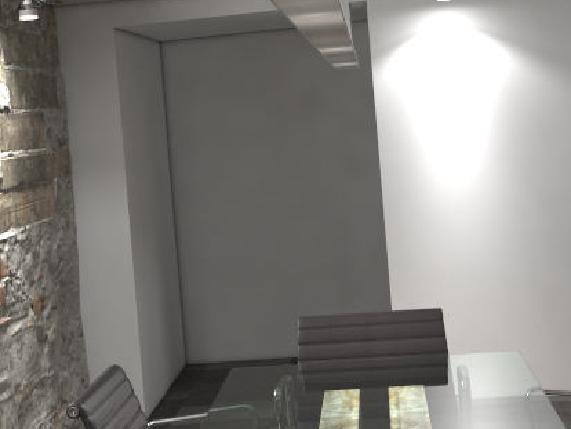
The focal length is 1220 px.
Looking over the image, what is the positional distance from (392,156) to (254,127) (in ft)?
5.24

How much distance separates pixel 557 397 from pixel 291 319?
199 cm

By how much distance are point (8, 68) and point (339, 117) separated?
8.82 feet

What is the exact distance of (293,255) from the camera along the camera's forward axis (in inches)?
299

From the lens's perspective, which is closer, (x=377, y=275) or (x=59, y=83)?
(x=59, y=83)

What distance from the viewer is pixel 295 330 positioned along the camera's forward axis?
762 cm

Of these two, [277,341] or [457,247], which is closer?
[457,247]

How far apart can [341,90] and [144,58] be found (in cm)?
127

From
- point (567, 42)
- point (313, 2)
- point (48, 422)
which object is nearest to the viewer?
point (313, 2)

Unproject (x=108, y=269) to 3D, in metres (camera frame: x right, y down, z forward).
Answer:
(-0.91, 0.28, 6.28)

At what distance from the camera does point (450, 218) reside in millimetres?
6136

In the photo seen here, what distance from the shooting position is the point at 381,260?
755 centimetres

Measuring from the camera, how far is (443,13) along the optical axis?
6.05 meters

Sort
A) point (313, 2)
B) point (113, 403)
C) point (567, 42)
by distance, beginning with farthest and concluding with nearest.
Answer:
point (567, 42), point (113, 403), point (313, 2)

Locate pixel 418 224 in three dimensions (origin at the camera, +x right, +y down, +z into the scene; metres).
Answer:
(0.66, 0.05, 6.15)

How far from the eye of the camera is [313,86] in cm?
748

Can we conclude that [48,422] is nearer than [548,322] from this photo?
Yes

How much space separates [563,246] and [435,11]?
132cm

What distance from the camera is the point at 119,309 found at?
6.30 metres

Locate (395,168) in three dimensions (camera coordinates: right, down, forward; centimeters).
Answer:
(55, -23, 613)

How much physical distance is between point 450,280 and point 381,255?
1.41m

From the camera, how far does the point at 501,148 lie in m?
6.09

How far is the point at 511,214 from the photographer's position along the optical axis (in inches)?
241
